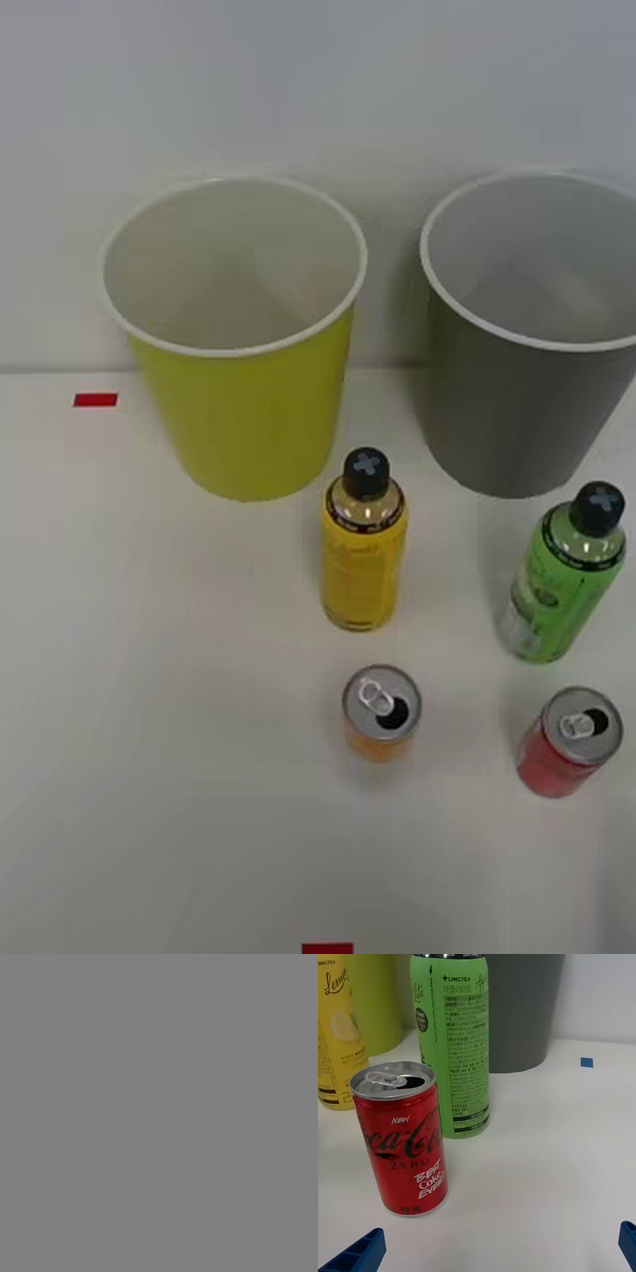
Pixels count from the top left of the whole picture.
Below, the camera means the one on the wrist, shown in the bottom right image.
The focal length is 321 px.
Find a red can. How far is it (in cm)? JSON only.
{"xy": [401, 1141], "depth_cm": 19.9}
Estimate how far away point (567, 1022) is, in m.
0.58
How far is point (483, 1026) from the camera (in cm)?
27.5
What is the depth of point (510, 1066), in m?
0.45
